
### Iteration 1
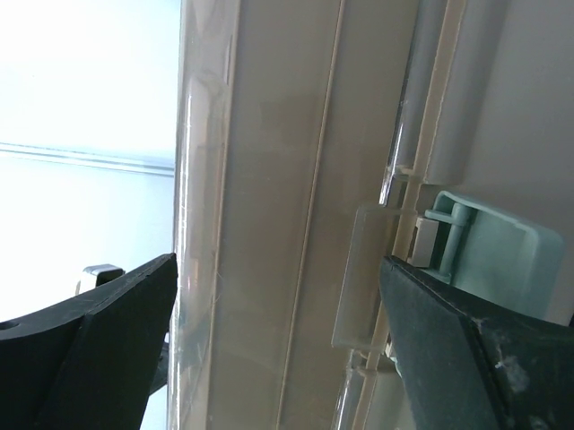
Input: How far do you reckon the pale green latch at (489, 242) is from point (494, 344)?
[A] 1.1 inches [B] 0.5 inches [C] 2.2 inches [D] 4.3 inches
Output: [C] 2.2 inches
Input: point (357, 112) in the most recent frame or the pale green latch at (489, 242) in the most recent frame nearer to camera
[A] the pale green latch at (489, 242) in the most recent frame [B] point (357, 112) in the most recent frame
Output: [A] the pale green latch at (489, 242) in the most recent frame

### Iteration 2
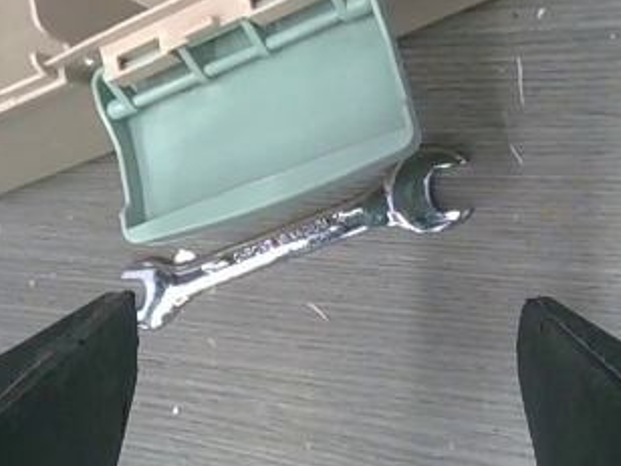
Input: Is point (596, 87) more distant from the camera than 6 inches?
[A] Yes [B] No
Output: [A] Yes
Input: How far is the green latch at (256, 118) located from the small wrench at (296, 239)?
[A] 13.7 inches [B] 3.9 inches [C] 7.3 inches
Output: [B] 3.9 inches
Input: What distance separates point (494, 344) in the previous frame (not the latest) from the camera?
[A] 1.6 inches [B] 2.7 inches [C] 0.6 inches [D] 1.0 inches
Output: [B] 2.7 inches
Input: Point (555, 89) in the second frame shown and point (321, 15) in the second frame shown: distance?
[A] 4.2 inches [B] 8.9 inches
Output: [A] 4.2 inches

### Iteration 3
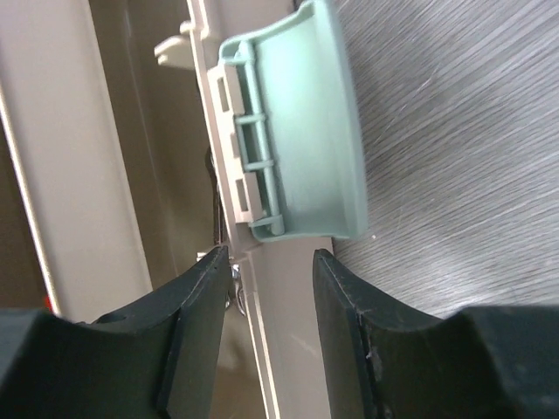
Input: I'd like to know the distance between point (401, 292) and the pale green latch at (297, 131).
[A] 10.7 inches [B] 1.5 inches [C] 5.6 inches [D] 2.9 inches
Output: [C] 5.6 inches
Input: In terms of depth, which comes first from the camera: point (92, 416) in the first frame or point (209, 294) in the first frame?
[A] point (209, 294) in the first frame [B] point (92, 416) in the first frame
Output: [B] point (92, 416) in the first frame
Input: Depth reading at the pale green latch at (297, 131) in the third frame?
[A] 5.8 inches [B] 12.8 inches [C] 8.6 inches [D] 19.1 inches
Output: [A] 5.8 inches

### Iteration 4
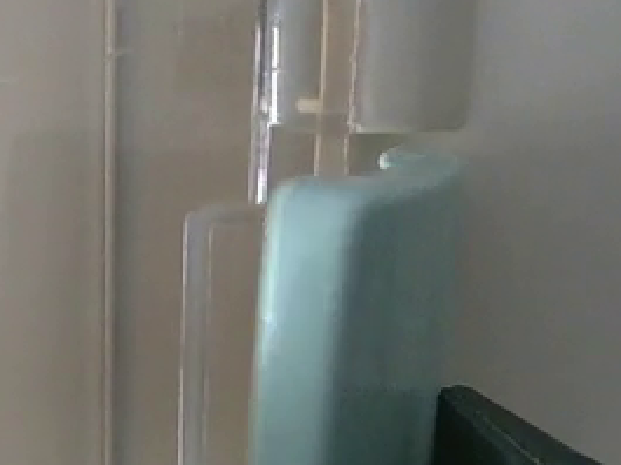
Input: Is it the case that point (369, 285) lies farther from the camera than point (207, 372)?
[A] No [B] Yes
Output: [A] No
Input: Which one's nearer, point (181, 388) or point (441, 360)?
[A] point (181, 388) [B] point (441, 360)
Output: [B] point (441, 360)
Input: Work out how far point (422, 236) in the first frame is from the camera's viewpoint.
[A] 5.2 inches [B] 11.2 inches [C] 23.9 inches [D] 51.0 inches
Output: [A] 5.2 inches
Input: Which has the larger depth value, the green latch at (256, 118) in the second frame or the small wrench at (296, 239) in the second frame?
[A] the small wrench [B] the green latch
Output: [A] the small wrench
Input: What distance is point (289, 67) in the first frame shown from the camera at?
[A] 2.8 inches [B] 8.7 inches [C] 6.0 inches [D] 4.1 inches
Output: [C] 6.0 inches
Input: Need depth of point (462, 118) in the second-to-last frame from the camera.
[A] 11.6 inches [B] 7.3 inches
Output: [B] 7.3 inches
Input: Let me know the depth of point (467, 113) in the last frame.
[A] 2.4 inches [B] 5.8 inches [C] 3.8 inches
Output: [B] 5.8 inches
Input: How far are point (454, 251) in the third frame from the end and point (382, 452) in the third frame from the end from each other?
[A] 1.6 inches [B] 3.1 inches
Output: [B] 3.1 inches
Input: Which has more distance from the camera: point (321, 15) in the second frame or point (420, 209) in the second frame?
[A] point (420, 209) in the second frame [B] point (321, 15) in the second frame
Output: [A] point (420, 209) in the second frame
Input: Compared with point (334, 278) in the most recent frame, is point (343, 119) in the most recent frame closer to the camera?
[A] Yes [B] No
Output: [B] No
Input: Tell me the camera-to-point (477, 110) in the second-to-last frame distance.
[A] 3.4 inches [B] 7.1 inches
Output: [B] 7.1 inches
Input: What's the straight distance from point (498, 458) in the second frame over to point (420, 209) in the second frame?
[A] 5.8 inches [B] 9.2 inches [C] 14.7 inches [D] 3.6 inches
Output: [D] 3.6 inches
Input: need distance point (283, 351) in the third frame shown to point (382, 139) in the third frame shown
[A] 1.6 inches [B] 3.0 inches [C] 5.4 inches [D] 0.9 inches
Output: [C] 5.4 inches
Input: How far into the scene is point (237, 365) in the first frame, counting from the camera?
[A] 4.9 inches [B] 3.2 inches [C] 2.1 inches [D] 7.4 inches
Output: [D] 7.4 inches
